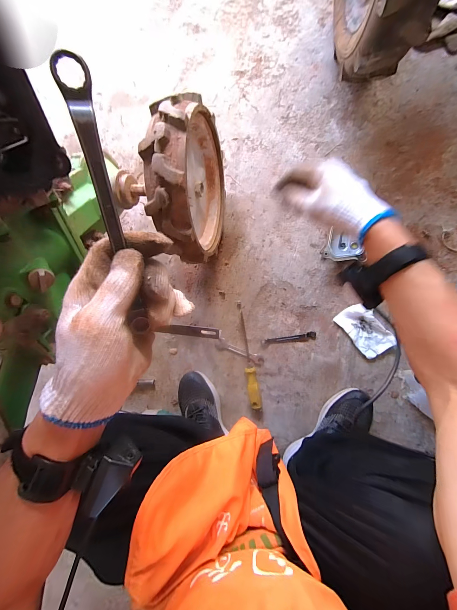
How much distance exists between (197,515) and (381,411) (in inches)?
22.32

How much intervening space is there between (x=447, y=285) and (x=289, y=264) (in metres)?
0.431

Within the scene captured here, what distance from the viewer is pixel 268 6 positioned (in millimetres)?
705

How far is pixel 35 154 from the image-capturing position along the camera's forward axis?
19.4 cm

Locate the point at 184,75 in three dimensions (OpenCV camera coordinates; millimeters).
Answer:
(-130, -678, 737)

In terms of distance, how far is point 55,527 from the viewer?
237 millimetres

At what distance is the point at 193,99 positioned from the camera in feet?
1.506

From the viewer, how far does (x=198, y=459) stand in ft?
1.285

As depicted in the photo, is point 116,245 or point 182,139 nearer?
point 116,245

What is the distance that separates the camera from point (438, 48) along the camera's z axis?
65.2 centimetres

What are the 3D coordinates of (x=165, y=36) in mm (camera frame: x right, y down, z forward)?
(-187, -801, 744)

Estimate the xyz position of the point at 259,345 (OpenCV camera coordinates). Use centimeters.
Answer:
(8.7, 11.5, 69.7)

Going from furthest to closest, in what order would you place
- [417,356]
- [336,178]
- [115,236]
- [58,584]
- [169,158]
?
[58,584] → [169,158] → [336,178] → [417,356] → [115,236]

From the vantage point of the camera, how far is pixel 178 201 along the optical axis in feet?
1.409

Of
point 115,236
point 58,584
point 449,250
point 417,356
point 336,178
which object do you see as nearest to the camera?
point 115,236

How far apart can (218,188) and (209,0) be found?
0.583 meters

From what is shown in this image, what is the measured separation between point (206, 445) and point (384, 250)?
399 mm

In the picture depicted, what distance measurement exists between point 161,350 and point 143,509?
446mm

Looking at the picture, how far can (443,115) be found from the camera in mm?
666

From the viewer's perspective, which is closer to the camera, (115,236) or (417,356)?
(115,236)

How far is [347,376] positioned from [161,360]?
53.2 centimetres

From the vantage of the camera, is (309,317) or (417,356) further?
(309,317)

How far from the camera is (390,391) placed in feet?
2.221
